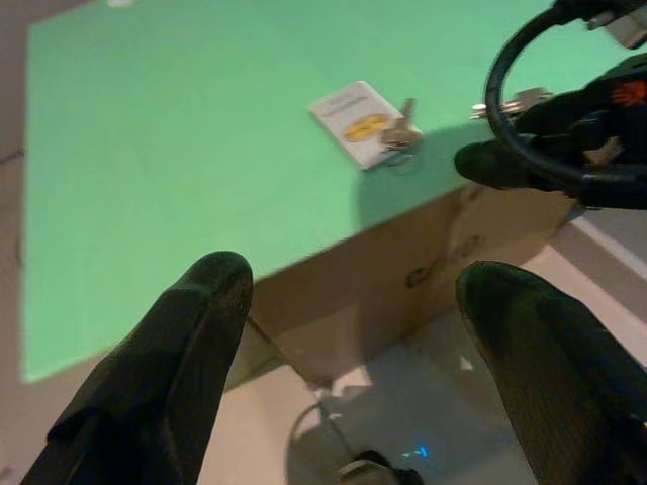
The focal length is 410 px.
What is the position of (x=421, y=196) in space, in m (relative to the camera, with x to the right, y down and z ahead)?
(0.058, -0.028, 0.250)

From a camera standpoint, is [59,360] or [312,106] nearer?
[59,360]

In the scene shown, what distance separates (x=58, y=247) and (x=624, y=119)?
12.26 inches

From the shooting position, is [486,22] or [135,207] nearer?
[135,207]

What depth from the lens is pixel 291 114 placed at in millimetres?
300

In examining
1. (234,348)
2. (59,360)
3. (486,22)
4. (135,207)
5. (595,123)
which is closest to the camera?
(234,348)

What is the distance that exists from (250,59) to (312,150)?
0.125 metres

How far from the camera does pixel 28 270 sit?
0.838 ft

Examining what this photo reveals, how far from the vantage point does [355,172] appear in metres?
0.265

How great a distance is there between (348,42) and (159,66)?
0.166 metres

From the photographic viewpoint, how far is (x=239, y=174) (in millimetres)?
275

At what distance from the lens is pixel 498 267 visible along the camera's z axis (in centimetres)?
9.5

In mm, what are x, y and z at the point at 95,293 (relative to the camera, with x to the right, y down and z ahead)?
(-137, 30, 240)

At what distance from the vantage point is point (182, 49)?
1.198 ft

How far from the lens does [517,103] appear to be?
0.279m

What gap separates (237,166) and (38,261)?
140 millimetres

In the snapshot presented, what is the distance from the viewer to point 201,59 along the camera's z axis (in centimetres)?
35.3

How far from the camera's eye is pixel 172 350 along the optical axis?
6.3cm

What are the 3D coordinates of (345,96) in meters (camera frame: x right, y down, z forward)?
(0.014, -0.109, 0.303)

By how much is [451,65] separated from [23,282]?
1.078ft

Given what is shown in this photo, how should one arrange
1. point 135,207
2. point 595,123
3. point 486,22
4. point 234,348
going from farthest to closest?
point 486,22 → point 135,207 → point 595,123 → point 234,348

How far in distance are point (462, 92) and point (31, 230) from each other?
0.313 m

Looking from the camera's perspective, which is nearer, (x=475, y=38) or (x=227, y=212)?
(x=227, y=212)
